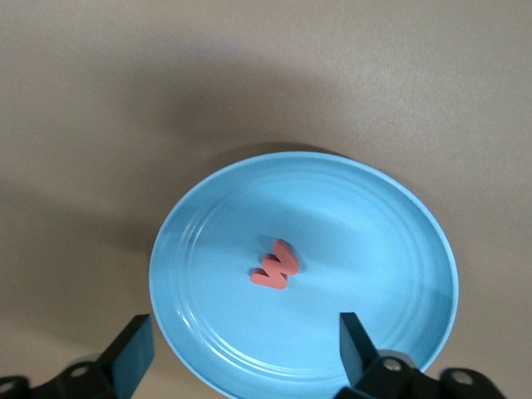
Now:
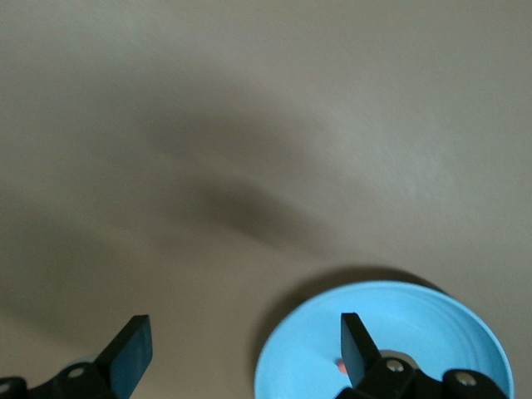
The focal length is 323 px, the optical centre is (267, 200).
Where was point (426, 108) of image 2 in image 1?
out of view
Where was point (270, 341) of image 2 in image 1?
[155, 254]
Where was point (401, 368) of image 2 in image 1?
on the gripper
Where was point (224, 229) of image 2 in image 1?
[83, 131]
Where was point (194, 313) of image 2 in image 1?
[83, 241]
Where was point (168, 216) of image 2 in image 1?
[18, 127]
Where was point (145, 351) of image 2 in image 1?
on the gripper
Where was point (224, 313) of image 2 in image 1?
[114, 236]
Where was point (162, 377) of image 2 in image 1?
[74, 319]
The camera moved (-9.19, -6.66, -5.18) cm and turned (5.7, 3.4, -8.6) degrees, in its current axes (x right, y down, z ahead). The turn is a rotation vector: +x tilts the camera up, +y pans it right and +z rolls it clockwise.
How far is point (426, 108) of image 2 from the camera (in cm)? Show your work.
In image 1: out of view, so can't triangulate
Estimated depth ≈ 22.8 cm
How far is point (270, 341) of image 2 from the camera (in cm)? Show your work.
In image 1: (155, 254)
Lens distortion: small
With the camera's turn undone = (155, 254) rotated by (-5.7, -3.4, 8.6) degrees = (121, 270)
Disparity in x = 121 - 270 = -149 px
Pixels from centre = 121 - 267 = -146 px
Depth = (focal length * move right - pixels from centre * move ahead) / disparity = (323 * (-9.19) - (-146) * (-5.18)) / (-149) = (-2968.37 - 756.28) / (-149) = -3724.65 / (-149) = 25.0 cm
